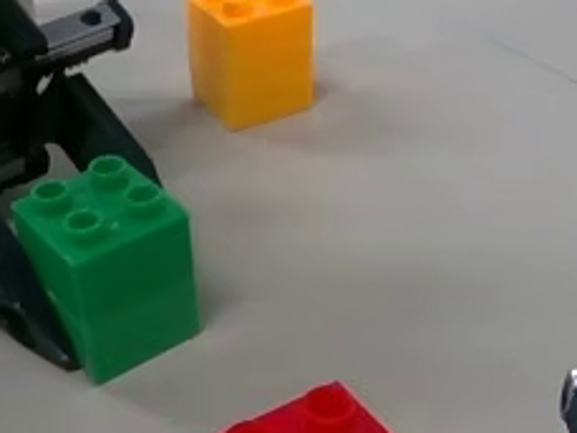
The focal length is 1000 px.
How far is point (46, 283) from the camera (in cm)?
24.2
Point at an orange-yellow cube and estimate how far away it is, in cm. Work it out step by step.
Position in the image: (253, 16)
Endpoints: (189, 49), (310, 43)
Size in the image = √((310 - 189)² + (49 - 43)²) = 121 px
Actual size ≈ 3.9 cm
Distance = focal length · actual size / size in the image = 1000 · 3.9 / 121 = 32.2 cm
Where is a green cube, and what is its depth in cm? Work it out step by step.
Position in the image: (102, 235)
Endpoints: (78, 176), (163, 347)
Size in the image = √((163 - 78)² + (347 - 176)²) = 191 px
Actual size ≈ 4.7 cm
Distance = focal length · actual size / size in the image = 1000 · 4.7 / 191 = 24.6 cm
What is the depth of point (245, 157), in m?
0.310
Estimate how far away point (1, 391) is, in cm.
24.2
